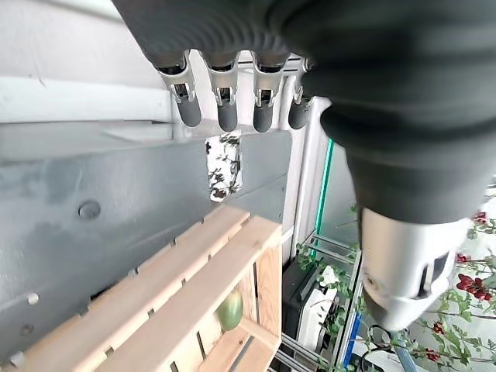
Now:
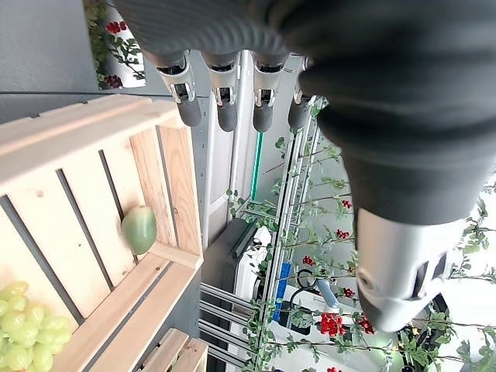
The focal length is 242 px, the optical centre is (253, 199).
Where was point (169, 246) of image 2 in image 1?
[250, 320]
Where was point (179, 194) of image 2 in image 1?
[264, 285]
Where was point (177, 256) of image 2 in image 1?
[258, 333]
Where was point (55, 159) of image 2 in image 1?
[201, 314]
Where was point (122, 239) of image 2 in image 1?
[214, 316]
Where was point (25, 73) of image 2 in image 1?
[171, 214]
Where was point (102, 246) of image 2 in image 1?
[203, 325]
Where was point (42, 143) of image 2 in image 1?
[188, 287]
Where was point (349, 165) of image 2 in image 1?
on the gripper
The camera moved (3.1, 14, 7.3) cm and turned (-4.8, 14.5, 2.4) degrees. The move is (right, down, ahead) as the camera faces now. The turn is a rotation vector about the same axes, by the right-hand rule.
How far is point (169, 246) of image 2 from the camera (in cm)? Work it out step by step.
In image 1: (250, 320)
Lens distortion: small
Without the rotation = (250, 320) rotated by (4.8, -14.5, -2.4) degrees = (193, 300)
Disparity in y = 300 - 246 = 54 px
Pixels from centre = 300 - 199 = 101 px
Depth = (focal length × move down - pixels from centre × move ahead) / disparity = (242 × 14 - 101 × 7.3) / 54 = (3388 - 737.3) / 54 = 2650.7 / 54 = 49.1 cm
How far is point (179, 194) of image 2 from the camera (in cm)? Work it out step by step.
In image 1: (264, 285)
Lens distortion: small
Without the rotation = (264, 285) rotated by (4.8, -14.5, -2.4) degrees = (206, 265)
Disparity in y = 265 - 194 = 71 px
Pixels from centre = 265 - 199 = 66 px
Depth = (focal length × move down - pixels from centre × move ahead) / disparity = (242 × 14 - 66 × 7.3) / 71 = (3388 - 481.8) / 71 = 2906.2 / 71 = 40.9 cm
